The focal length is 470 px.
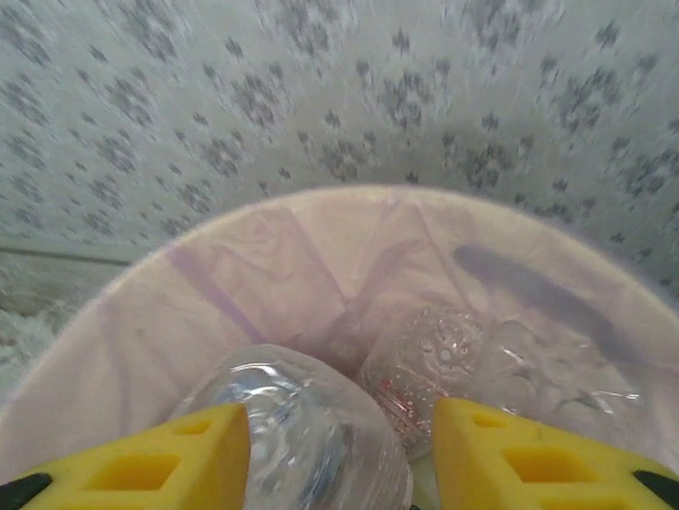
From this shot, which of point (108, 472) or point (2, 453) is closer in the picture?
point (108, 472)

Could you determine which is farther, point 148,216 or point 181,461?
point 148,216

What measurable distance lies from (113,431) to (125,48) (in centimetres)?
27.6

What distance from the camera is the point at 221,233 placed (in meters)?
0.21

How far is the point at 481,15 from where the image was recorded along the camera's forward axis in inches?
10.41

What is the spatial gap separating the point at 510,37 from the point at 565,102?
6.2 centimetres

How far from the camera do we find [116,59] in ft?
1.15

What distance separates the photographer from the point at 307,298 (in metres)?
0.25

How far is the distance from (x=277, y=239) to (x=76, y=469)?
161 mm

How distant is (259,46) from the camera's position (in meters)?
0.31

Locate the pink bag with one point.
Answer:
(311, 270)

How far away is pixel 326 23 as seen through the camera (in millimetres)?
289

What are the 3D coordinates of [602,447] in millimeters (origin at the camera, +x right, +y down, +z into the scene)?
(40, 29, 71)

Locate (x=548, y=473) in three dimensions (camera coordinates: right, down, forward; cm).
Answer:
(3.2, 3.4, 7.2)

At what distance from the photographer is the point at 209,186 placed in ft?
1.54

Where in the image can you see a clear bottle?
[299, 438]

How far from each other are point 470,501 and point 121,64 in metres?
0.39

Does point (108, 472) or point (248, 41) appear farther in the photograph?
point (248, 41)

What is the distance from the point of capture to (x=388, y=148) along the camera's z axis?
14.62 inches
